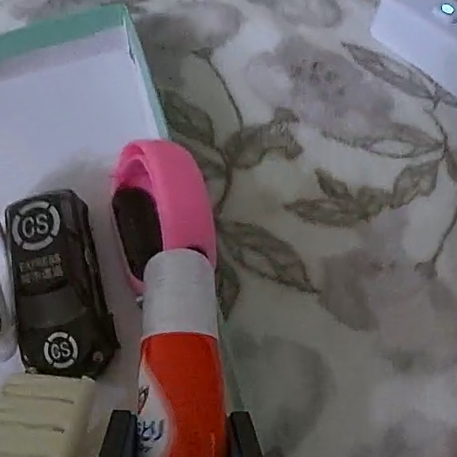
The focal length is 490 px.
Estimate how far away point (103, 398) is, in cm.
16.9
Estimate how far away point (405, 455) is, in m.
0.16
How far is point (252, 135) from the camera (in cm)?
21.0
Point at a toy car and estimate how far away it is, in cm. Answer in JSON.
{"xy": [67, 335], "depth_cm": 15.9}
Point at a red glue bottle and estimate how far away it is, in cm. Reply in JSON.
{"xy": [181, 445], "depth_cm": 10.4}
